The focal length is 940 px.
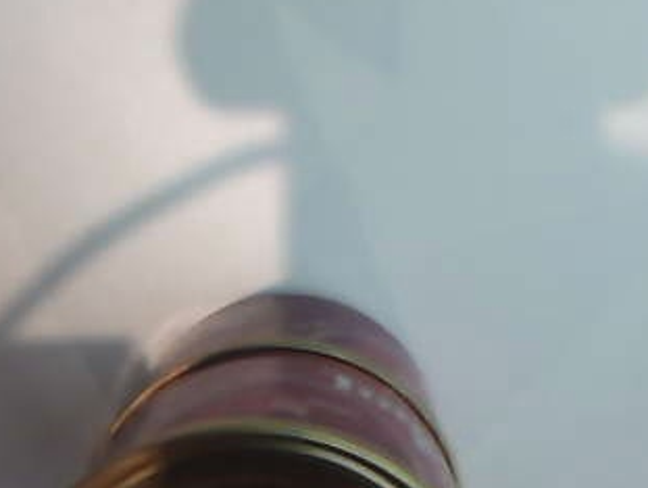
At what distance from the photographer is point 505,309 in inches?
6.54

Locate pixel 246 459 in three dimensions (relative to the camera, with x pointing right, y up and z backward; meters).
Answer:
(-0.008, -0.023, -0.100)

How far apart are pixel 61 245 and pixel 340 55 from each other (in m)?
0.058

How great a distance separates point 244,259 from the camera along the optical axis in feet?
0.543

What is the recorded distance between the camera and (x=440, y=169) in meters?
0.162

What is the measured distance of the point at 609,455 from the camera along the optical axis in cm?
17.1

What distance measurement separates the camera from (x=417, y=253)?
16.4 centimetres

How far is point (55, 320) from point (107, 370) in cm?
1.2

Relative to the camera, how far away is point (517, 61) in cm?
15.8

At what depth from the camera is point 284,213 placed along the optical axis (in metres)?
0.164

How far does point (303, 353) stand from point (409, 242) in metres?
0.044

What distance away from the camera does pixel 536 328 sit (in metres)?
0.167

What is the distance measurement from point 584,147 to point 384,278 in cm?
4.1

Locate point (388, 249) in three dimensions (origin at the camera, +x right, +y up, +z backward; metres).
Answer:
(0.011, -0.001, -0.164)

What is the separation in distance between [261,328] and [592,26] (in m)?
0.075

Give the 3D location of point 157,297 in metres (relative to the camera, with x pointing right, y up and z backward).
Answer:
(-0.029, -0.009, -0.167)

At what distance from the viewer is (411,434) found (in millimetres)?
119

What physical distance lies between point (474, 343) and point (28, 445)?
0.265 feet
